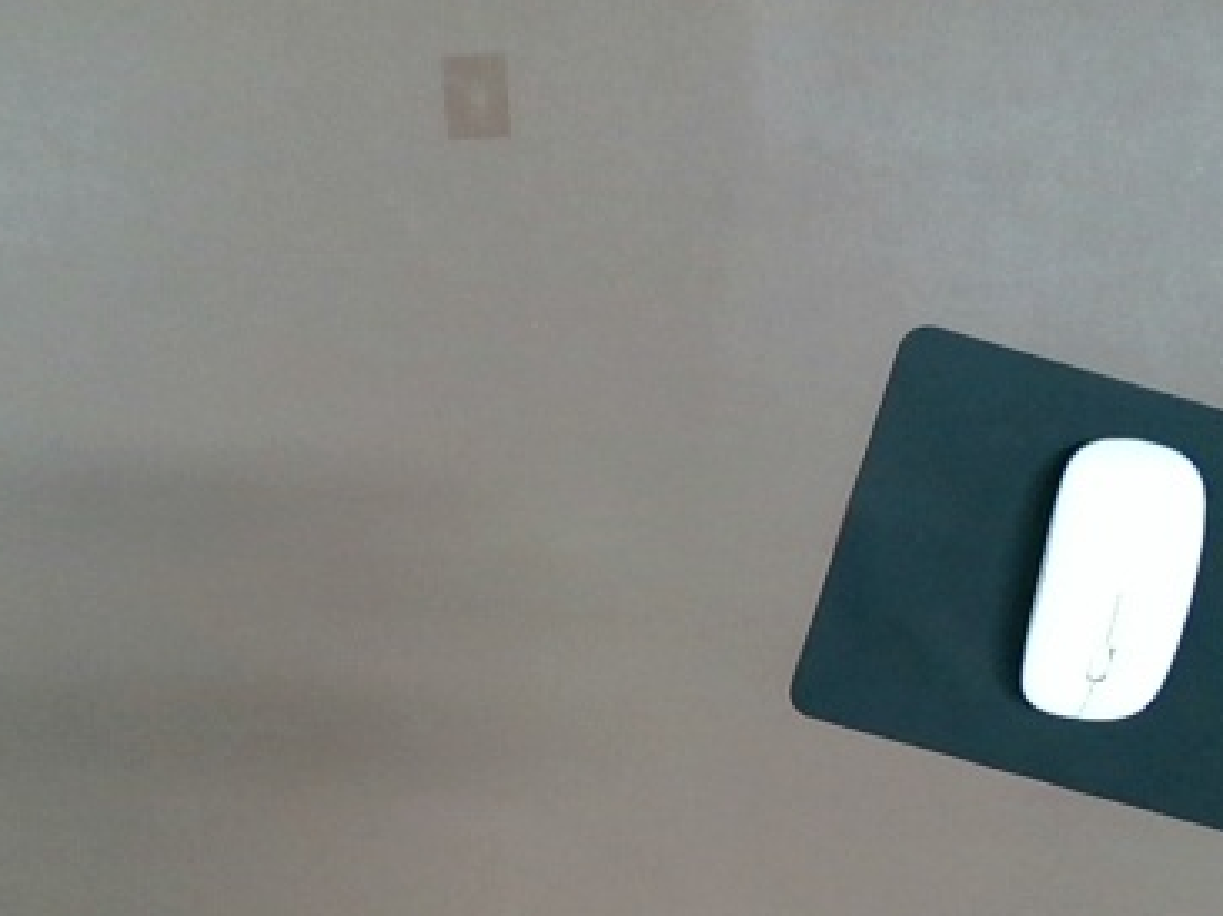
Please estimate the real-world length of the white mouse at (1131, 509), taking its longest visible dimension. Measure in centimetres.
11.0 cm
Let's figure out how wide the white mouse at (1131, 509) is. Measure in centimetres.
6.0 cm
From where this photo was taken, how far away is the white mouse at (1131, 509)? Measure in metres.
0.490 m
